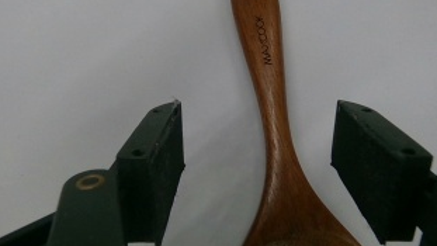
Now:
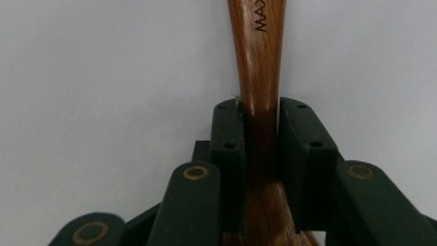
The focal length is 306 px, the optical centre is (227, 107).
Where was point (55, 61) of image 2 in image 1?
[139, 102]
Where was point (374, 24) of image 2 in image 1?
[382, 88]
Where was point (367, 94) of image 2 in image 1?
hidden
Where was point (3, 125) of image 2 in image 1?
[94, 146]
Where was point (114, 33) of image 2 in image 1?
[183, 85]
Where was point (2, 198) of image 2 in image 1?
hidden
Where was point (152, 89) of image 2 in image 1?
[206, 127]
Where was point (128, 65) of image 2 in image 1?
[190, 108]
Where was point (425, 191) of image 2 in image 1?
out of view
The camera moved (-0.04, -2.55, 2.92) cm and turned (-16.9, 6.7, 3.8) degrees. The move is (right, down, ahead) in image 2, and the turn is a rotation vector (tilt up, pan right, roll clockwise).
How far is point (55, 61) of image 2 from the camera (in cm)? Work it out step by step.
Same point in image 1: (139, 102)
Lens distortion: small
Without the rotation = (139, 102) rotated by (16.9, -6.7, -3.8) degrees = (90, 14)
Parallax in y = 14 - 61 = -47 px
Pixels from centre = 14 - 107 = -93 px
Depth = (focal length × move down - pixels from centre × move ahead) / parallax = (306 × (-2.55) - (-93) × 2.92) / (-47) = (-780.3 - (-271.56)) / (-47) = -508.74 / (-47) = 10.8 cm
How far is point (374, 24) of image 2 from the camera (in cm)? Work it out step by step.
Same point in image 1: (382, 88)
Lens distortion: small
Without the rotation = (382, 88) rotated by (16.9, -6.7, -3.8) degrees = (343, -13)
Parallax in y = -13 - 24 = -37 px
Pixels from centre = -13 - 107 = -120 px
Depth = (focal length × move down - pixels from centre × move ahead) / parallax = (306 × (-2.55) - (-120) × 2.92) / (-37) = (-780.3 - (-350.4)) / (-37) = -429.9 / (-37) = 11.6 cm
